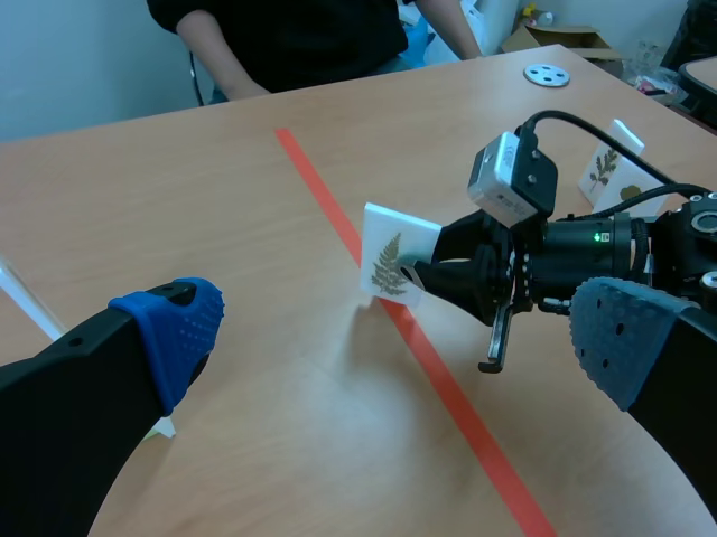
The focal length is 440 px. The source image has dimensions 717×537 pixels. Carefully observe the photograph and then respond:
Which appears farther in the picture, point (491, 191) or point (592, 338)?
point (491, 191)

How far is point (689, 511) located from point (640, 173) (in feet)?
1.016

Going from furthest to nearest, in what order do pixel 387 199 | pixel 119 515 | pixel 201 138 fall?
pixel 201 138 > pixel 387 199 > pixel 119 515

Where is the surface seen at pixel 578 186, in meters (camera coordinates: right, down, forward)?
(0.266, -0.112, 0.540)

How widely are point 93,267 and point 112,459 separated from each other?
0.397m

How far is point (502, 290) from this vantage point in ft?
0.937

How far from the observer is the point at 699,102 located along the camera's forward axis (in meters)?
0.762

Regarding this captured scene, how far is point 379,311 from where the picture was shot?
0.400 m

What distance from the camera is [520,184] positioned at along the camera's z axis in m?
0.239

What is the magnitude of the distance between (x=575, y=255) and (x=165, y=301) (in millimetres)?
243

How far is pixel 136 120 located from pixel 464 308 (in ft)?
1.619

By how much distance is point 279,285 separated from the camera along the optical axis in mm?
412

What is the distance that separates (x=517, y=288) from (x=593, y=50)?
2.266m

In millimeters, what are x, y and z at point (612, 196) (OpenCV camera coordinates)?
(279, -90, 488)

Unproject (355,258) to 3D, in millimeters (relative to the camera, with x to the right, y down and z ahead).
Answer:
(-7, -18, 437)

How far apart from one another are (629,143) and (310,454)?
0.433m

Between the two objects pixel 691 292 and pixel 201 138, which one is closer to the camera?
pixel 691 292

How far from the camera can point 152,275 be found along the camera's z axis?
0.412 metres

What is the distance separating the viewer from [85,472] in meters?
0.073

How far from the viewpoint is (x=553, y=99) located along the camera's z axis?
653 millimetres

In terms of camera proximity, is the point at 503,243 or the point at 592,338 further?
the point at 503,243

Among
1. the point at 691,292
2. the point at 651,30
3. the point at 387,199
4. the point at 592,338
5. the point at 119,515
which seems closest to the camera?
the point at 592,338

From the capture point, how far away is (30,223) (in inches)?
17.47
